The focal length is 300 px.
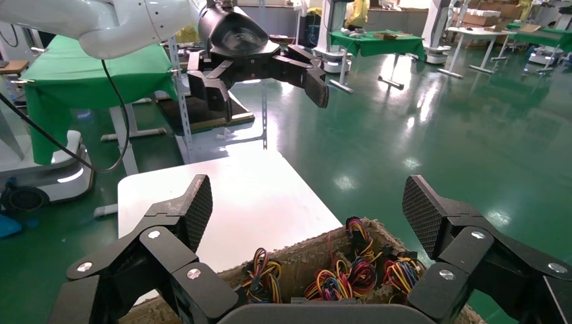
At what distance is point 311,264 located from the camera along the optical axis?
0.442m

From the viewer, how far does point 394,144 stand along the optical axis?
234.3 cm

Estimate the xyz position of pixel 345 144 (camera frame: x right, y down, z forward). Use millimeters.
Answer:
(459, -169, 2340)

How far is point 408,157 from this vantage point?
219.7 centimetres

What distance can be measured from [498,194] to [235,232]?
185.9 cm

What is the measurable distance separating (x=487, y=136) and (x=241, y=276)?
2.777 m

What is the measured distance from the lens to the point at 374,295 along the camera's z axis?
38.9cm

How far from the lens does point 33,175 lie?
1.632 m

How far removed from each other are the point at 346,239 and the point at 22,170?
1.878 m

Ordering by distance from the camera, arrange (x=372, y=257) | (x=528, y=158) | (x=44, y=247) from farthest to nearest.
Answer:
(x=528, y=158) > (x=44, y=247) > (x=372, y=257)

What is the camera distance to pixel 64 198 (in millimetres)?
1731

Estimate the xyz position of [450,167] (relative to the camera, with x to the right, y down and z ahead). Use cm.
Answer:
(117.3, 1.7, 210.6)

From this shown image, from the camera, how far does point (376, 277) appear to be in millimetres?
415

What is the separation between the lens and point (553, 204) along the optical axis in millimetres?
1808

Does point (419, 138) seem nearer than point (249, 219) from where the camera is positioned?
No

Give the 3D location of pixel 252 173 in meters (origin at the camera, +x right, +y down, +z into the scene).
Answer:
(-0.118, 0.028, 0.983)

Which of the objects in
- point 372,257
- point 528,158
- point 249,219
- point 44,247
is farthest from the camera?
point 528,158

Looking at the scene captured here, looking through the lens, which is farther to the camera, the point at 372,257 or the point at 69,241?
the point at 69,241

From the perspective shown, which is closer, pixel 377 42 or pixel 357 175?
pixel 357 175

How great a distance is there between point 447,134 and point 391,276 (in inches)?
98.17

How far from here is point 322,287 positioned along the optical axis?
0.365 metres

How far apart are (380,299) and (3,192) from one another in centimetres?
206.1

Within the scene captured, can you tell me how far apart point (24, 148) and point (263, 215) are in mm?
1670
